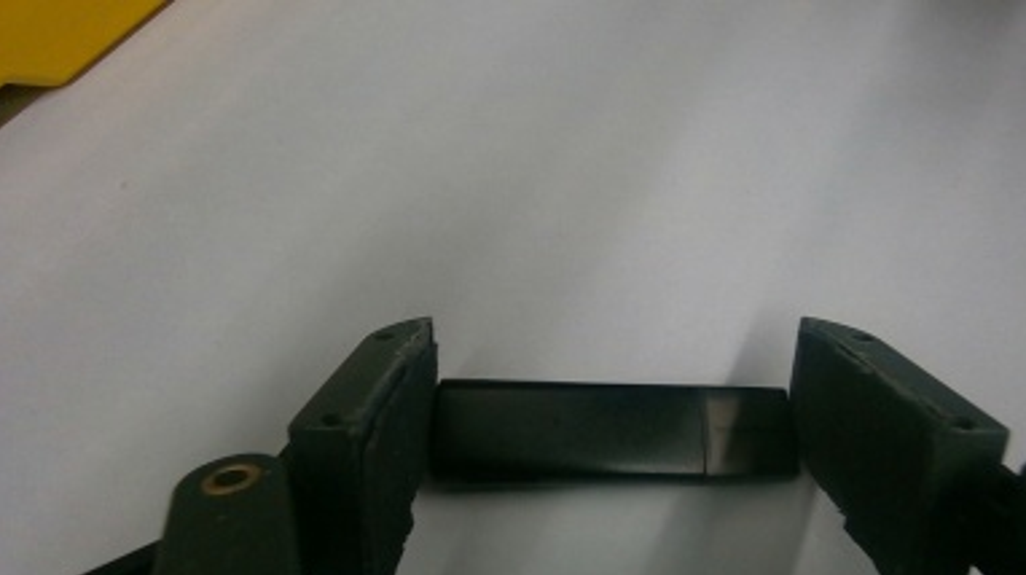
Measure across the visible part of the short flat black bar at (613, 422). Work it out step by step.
Real size ~ 1.5 cm
Edges: (613, 385), (613, 479)
Size in pixels = 479 - 385 = 94 px
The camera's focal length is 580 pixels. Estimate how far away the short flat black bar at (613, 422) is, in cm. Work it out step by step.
Depth = focal length * real size / size in pixels = 580 * 1.5 / 94 = 9.3 cm
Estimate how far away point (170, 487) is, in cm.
10.2
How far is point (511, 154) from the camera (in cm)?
13.4
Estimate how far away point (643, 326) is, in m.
0.11
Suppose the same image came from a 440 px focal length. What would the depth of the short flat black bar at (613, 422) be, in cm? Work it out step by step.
Depth = focal length * real size / size in pixels = 440 * 1.5 / 94 = 7.0 cm
